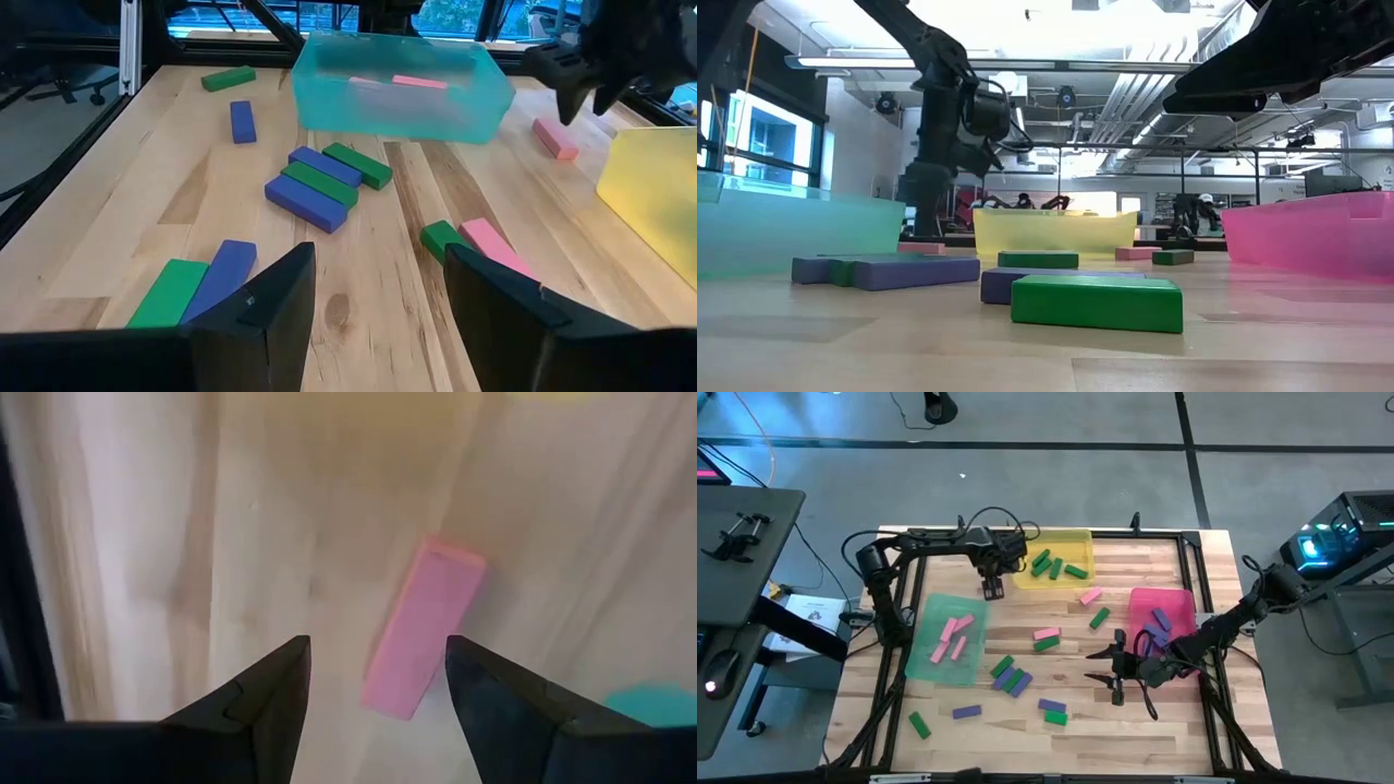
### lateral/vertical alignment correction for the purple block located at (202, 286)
left 11.3 centimetres, down 8.3 centimetres

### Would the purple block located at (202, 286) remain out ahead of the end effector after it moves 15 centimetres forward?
nope

